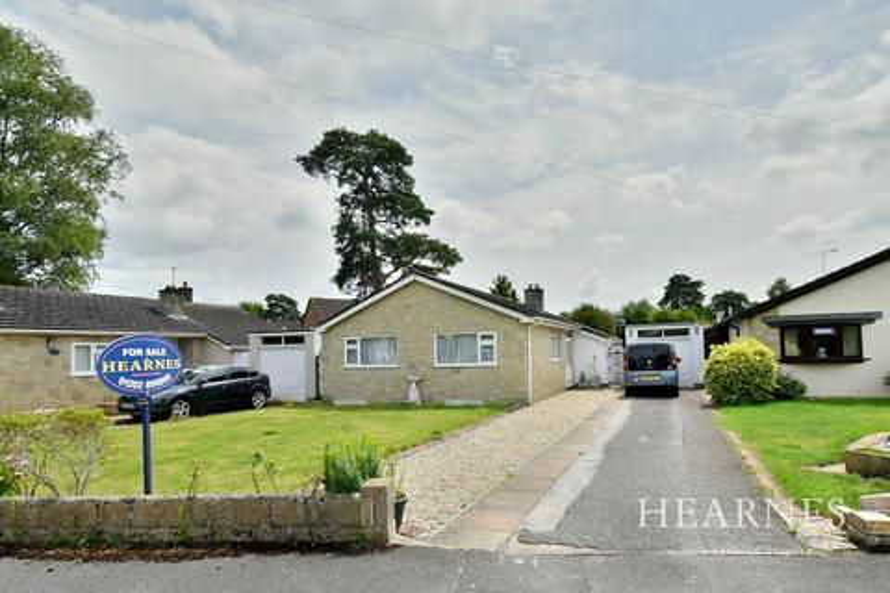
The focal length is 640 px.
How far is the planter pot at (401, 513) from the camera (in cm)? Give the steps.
Opposite edges: (405, 494), (396, 530)
True span: about 38.0 cm
Span in pixels = sqrt((405 - 396)^2 + (530 - 494)^2) = 37 px
Depth = focal length * true span / span in pixels = 640 * 38.0 / 37 = 657.3 cm
